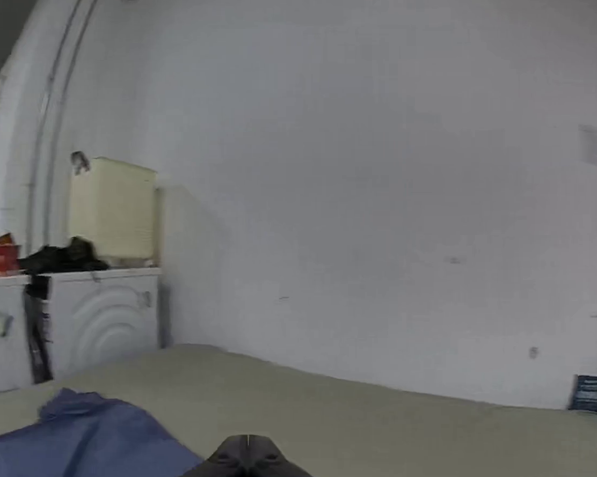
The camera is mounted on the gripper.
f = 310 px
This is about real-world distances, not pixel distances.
Going straight from point (x=366, y=79) to point (x=271, y=83) covers 431 mm.
Taking depth into account, point (x=309, y=363) and point (x=218, y=160) are 1003 mm apart.
Of point (x=366, y=79) and point (x=68, y=416), the one farther from the camera is point (x=366, y=79).
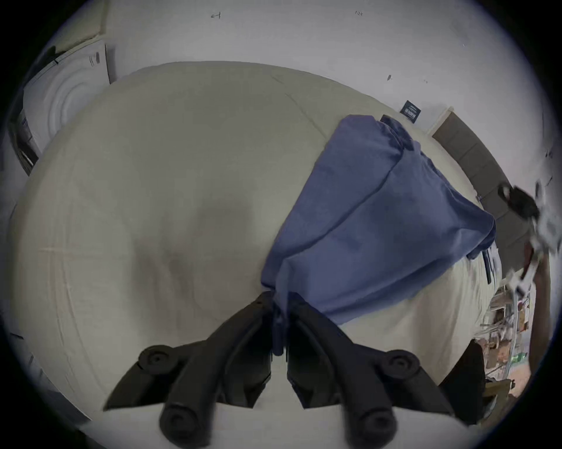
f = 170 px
Going straight from point (x=178, y=218) to point (x=368, y=203) covers 205 mm.
Taking depth into account, point (x=352, y=305) and point (x=351, y=136) are 259 mm apart.
Of point (x=256, y=351) and point (x=178, y=218), the one farther from the camera is point (x=178, y=218).
